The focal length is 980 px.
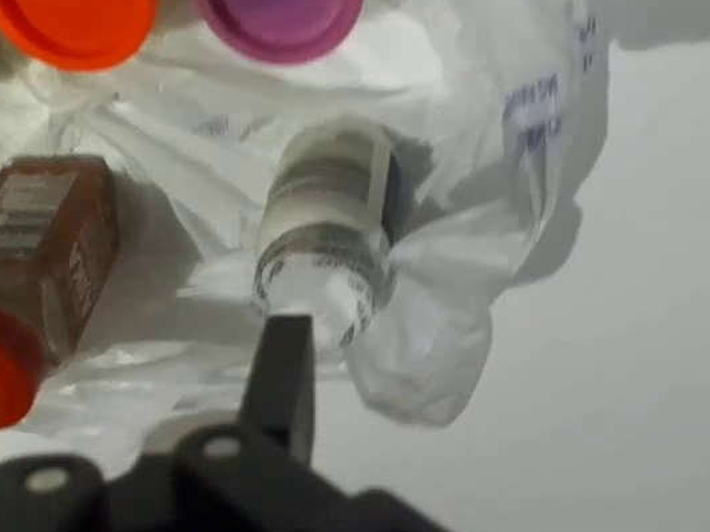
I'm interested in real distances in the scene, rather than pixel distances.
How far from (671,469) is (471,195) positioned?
0.688 ft

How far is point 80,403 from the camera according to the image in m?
0.380

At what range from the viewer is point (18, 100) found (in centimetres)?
37.1

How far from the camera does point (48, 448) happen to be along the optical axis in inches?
19.46

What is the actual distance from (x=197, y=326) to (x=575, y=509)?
227 mm

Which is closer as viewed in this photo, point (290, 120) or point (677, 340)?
point (290, 120)

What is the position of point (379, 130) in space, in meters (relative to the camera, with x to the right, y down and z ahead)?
(0.009, -0.051, 0.362)

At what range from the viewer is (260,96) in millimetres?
358

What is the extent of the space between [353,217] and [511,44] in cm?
7.5

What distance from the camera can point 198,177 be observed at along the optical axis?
0.380 meters

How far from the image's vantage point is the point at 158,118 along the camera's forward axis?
0.364 metres

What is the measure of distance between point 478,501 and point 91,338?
0.225m

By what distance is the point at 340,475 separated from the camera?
0.496 m

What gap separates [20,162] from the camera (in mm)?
385

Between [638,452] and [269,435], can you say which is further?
[638,452]

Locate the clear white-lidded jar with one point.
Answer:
(324, 198)

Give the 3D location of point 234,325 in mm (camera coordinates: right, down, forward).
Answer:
(-47, 23, 392)

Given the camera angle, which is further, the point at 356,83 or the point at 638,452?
the point at 638,452
